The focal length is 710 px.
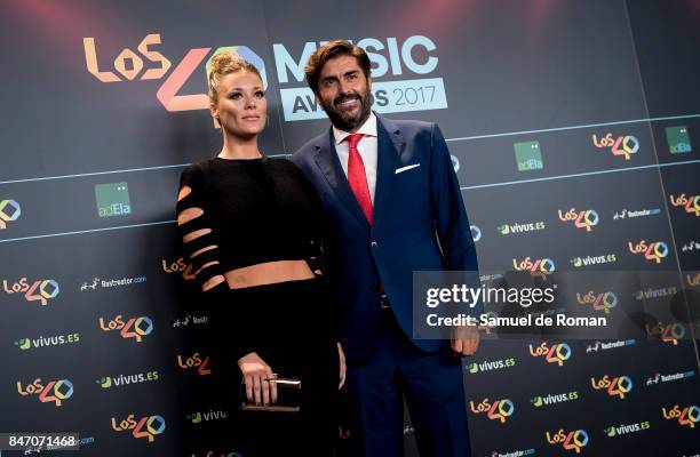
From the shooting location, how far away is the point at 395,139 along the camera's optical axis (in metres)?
2.67

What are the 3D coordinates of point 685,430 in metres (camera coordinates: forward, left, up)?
(3.84, -1.81, -1.09)

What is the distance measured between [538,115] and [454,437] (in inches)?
80.4

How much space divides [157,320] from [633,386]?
249 cm

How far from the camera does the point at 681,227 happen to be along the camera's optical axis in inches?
158

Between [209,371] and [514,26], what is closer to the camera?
[209,371]

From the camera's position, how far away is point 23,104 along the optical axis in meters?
3.19

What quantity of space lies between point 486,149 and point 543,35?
0.76 meters

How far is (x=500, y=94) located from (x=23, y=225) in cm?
248

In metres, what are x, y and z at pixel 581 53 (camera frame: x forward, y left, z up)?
(4.01, -1.31, 0.99)

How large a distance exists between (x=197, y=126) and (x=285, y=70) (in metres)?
0.54

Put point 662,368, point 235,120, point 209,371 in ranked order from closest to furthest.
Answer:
point 235,120 < point 209,371 < point 662,368

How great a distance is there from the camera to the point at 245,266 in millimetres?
2477

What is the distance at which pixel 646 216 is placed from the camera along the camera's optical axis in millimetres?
3965

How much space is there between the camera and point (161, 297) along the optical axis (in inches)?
127

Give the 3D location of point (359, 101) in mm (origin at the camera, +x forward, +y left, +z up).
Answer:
(2682, -37, 480)

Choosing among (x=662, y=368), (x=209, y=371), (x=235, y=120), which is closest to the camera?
(x=235, y=120)

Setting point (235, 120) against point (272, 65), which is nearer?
point (235, 120)

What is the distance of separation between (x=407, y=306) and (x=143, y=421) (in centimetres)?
141

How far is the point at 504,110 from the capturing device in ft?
12.7

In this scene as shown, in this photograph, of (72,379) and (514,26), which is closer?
(72,379)

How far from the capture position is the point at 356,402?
2529 mm

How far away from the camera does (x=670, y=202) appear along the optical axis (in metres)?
4.01
